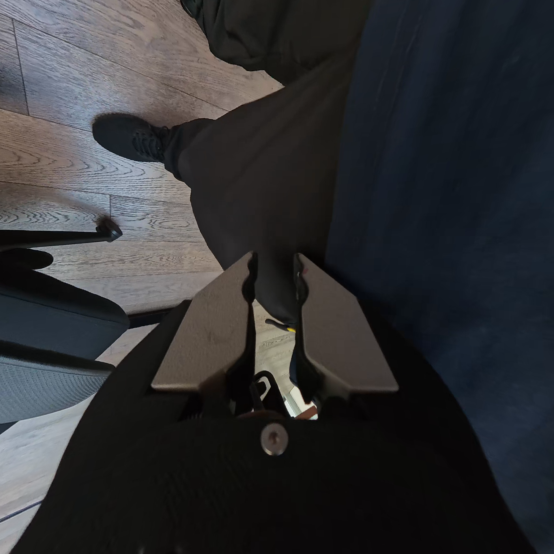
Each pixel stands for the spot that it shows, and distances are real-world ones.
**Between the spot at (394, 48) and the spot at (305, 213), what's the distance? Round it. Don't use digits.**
Three inches

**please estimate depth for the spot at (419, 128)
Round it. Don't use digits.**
Three inches

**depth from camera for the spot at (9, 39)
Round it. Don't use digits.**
Eighteen inches

